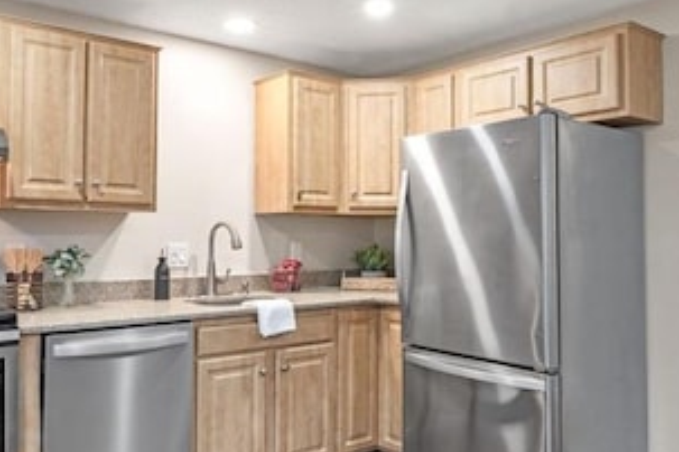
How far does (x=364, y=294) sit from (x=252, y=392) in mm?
1034

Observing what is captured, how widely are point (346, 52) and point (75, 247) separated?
6.95ft

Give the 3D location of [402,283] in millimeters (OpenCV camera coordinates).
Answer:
(306, 295, 3413)

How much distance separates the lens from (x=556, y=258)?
287 cm

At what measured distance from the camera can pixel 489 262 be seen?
3.01 meters

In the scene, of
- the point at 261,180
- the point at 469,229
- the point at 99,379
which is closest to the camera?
the point at 99,379

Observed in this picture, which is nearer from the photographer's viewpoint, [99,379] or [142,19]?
[99,379]

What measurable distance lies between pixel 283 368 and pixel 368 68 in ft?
7.56

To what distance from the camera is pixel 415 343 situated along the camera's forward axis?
336 cm

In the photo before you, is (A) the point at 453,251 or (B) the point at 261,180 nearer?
(A) the point at 453,251

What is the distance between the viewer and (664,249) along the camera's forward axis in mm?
3297

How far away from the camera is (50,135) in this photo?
2.87m

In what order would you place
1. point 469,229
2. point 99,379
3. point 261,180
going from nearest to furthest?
point 99,379 < point 469,229 < point 261,180

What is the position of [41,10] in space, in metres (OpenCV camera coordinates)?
(-1.52, -1.10, 3.15)

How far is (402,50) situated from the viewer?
13.8ft

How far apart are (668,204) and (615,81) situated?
25.7 inches

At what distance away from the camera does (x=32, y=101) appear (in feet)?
9.23

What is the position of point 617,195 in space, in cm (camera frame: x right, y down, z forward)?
(127, -14, 319)

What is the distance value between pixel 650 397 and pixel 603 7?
1.94m

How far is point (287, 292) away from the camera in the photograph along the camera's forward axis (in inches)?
158

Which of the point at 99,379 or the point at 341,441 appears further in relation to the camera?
the point at 341,441

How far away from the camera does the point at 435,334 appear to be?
3245mm

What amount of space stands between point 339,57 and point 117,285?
2.09 metres
